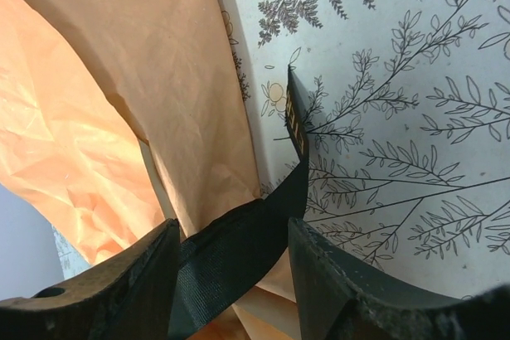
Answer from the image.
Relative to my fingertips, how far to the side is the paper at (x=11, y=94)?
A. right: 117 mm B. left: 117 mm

B.

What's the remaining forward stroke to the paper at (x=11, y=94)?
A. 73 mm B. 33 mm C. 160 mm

A.

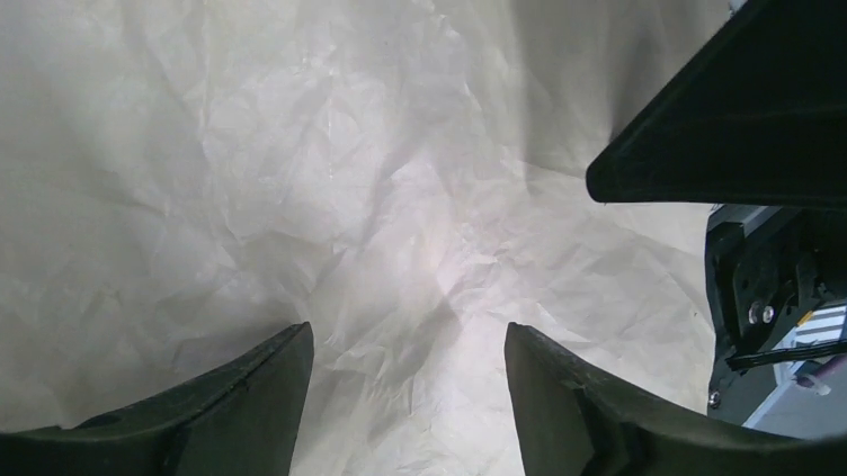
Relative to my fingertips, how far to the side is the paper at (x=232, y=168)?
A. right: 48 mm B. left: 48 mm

B.

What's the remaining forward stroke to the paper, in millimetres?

27 mm

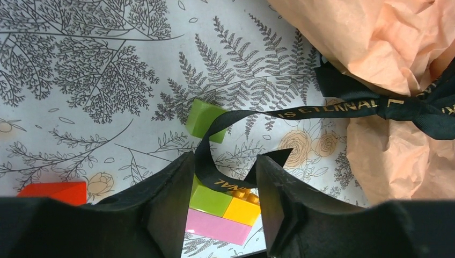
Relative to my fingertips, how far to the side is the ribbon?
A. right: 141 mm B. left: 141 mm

A.

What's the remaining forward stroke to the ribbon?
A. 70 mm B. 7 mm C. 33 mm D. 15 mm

C.

